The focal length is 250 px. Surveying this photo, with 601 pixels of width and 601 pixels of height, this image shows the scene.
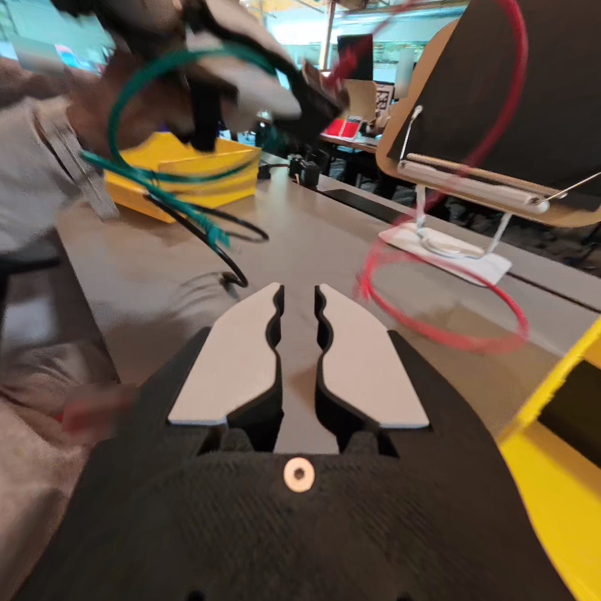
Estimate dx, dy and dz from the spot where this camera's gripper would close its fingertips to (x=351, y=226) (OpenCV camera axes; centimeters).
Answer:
(10.9, -15.1, 39.3)

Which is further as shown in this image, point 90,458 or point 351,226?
point 351,226

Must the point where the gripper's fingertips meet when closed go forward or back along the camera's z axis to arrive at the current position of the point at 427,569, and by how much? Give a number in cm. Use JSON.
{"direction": "back", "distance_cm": 10.6}

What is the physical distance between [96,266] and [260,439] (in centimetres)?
31.0

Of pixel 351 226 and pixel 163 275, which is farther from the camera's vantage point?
pixel 351 226

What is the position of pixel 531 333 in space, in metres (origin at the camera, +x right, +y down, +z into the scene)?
(0.304, 0.044, 0.331)

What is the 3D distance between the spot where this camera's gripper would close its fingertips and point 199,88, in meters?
0.18

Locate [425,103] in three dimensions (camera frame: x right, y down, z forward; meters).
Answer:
(0.201, -0.317, 0.406)

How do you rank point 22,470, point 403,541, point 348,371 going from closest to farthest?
1. point 403,541
2. point 348,371
3. point 22,470

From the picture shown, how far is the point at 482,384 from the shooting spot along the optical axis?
0.845 feet

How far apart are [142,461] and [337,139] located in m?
2.26

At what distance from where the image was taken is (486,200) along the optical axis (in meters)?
0.37

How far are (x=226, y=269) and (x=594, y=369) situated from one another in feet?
1.25

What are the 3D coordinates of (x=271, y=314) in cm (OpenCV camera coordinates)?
(-1.2, 0.6, 10.2)

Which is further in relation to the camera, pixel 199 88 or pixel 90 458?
pixel 199 88

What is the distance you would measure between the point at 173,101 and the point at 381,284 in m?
0.32

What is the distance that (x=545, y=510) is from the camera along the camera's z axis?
17.8 centimetres

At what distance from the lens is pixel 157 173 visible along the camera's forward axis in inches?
9.34

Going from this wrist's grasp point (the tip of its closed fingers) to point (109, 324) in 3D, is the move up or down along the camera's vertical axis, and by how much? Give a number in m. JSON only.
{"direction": "down", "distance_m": 0.032}

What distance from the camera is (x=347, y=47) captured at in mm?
1632

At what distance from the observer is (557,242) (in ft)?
9.19

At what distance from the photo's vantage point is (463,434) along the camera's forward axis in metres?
0.06

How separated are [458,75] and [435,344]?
406 mm

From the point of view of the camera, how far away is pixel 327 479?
0.164 feet

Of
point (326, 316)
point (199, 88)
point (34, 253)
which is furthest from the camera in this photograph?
point (34, 253)

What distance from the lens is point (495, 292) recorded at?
1.312 feet

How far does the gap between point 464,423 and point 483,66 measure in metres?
0.52
